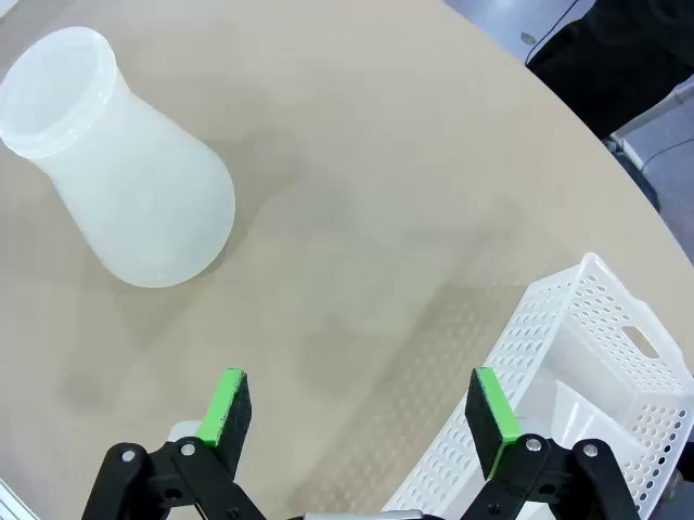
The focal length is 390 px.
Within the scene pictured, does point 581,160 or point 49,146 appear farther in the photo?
point 581,160

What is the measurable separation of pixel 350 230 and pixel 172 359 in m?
0.150

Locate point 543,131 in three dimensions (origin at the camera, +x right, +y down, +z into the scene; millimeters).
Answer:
(180, -124, 317)

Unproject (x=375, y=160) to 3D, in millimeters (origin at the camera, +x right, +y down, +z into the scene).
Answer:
(20, -77, 281)

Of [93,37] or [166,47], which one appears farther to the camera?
[166,47]

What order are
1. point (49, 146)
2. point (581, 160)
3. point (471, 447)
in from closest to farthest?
point (49, 146), point (471, 447), point (581, 160)

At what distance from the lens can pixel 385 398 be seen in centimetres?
25.9

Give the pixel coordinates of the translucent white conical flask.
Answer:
(131, 174)

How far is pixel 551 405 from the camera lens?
0.281 metres

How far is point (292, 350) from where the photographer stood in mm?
253

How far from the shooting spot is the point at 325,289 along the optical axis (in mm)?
262

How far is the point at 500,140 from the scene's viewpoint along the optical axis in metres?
0.305

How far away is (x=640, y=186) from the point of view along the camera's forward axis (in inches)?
35.88

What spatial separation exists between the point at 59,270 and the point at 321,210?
0.199 metres

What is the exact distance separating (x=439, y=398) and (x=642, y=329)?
0.569 feet

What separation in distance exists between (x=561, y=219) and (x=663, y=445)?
0.762ft

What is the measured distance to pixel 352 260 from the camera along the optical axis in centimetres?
26.8

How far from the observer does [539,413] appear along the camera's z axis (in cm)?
27.8
